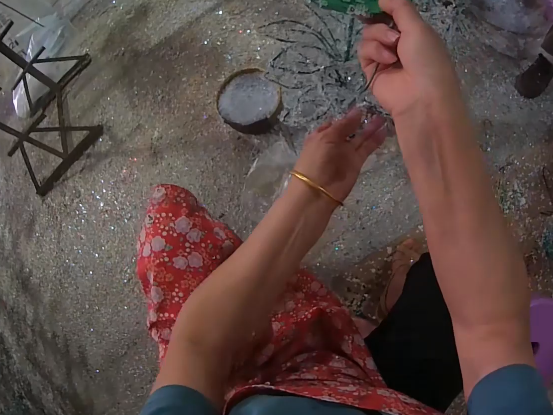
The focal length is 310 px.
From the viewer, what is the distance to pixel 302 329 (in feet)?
1.322

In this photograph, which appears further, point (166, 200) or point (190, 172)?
point (190, 172)

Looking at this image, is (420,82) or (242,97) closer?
(420,82)

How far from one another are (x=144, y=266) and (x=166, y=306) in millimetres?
59

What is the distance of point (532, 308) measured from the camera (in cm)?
41.8

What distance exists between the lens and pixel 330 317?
1.326 feet

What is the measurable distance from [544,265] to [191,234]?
2.980 feet

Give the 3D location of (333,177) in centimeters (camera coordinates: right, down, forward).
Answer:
(5.6, -2.9, 29.7)

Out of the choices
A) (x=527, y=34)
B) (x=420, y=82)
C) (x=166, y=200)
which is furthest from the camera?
(x=527, y=34)

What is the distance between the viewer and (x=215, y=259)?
0.388 meters

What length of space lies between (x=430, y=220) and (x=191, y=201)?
11.71 inches

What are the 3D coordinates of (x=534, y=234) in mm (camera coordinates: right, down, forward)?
(721, 99, 638)

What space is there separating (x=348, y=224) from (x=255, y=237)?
51.1 centimetres

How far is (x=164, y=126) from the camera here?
0.914 metres

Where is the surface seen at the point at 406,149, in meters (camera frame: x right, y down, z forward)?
(0.094, -0.042, 0.206)

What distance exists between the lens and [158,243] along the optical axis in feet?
1.202

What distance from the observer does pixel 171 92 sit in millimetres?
928

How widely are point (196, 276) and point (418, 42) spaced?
34.2 cm

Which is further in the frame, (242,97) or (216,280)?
(242,97)

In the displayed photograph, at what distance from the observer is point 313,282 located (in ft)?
1.949

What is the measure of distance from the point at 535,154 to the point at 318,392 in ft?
2.975

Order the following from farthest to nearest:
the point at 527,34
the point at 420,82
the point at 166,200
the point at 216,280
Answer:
1. the point at 527,34
2. the point at 166,200
3. the point at 216,280
4. the point at 420,82

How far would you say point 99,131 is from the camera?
3.129 ft
